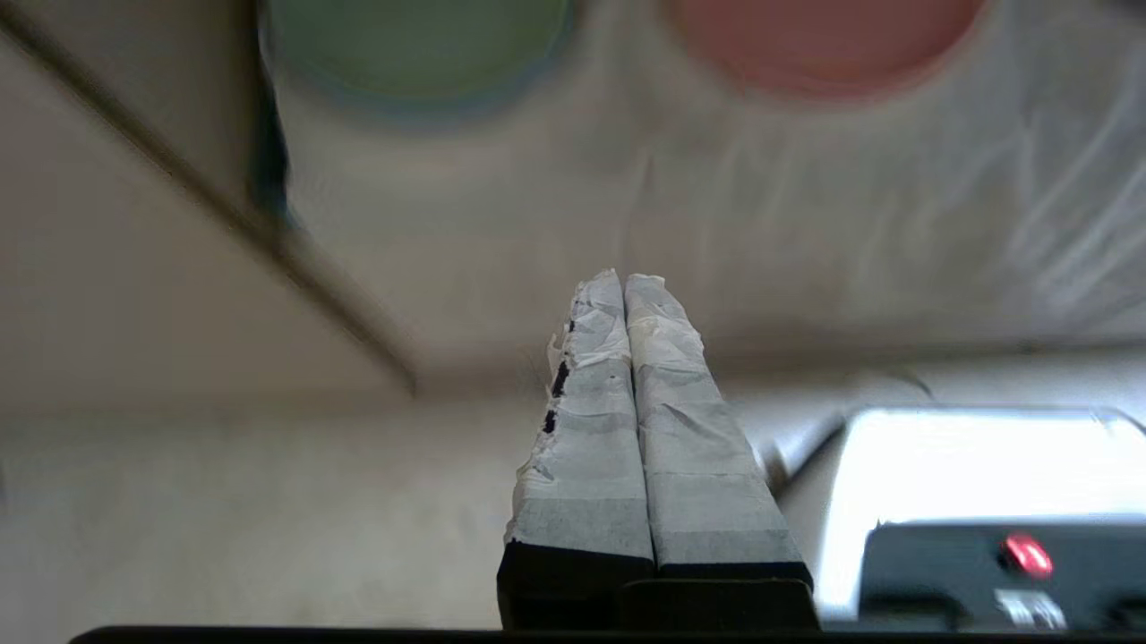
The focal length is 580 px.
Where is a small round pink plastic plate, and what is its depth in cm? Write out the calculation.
Location: (829, 50)
Endpoints: (691, 49), (950, 49)
Span in pixels = 950 − 691 = 259 px
Actual span ≈ 16.4 cm
Depth = focal length × actual span ÷ span in pixels = 580 × 16.4 ÷ 259 = 36.7 cm
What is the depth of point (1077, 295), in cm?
50.4
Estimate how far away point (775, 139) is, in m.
0.38
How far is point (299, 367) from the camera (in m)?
0.60
